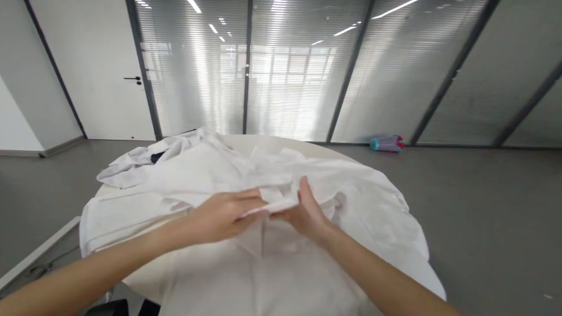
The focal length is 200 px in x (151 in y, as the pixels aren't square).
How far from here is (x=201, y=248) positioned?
13.63 inches

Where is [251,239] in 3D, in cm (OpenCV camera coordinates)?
(-5.4, 18.9, 37.4)

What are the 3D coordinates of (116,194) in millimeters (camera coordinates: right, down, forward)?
(-395, 120, 435)

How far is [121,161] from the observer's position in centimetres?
57.4

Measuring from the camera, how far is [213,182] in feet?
1.299

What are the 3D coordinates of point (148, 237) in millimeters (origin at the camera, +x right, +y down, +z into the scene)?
(-170, 137, 249)

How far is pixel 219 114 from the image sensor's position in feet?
17.223

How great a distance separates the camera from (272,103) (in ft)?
16.186

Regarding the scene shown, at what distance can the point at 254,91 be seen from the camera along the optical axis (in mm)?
4700

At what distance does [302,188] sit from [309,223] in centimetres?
7.5

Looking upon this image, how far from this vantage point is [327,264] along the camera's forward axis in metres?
0.373

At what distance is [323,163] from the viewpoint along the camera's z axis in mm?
697

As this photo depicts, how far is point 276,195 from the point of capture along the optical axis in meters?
0.379
